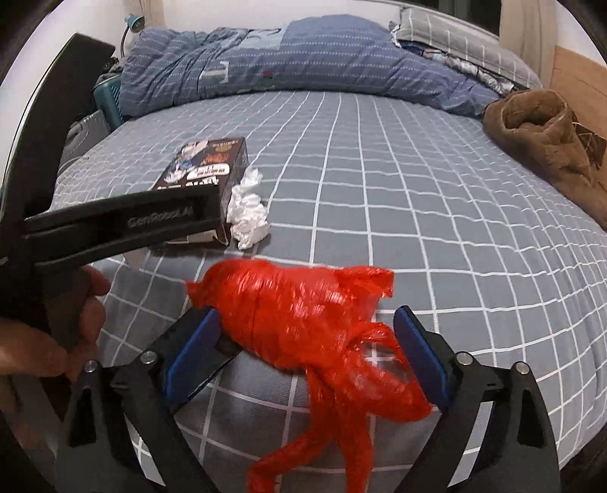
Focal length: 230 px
Input: Work out how far the red plastic bag at <303, 322> is from the camera's viewpoint. Use mm. No need to be exact.
Output: 115
Input: Looking at this photo, what's the depth of pixel <416, 113>? Use mm. No need to be exact.
Output: 521
Input: What's the distance to pixel <360, 410> from the camera position? Use mm. No need to be exact.
Output: 95
Input: Tell me how far into the scene the box at <205, 167> sits, measured from the camera. Use mm. No need to be exact.
Output: 210
Input: Now determine: pixel <206, 292> or pixel <456, 233>, which is farther from the camera?
Output: pixel <456, 233>
Input: Estimate the camera's range to pixel <187, 116>. Use mm. No need to be exact.
Output: 571
Input: Between pixel <345, 222> and pixel <279, 401>, which is further from where the shot was taken?
Output: pixel <345, 222>
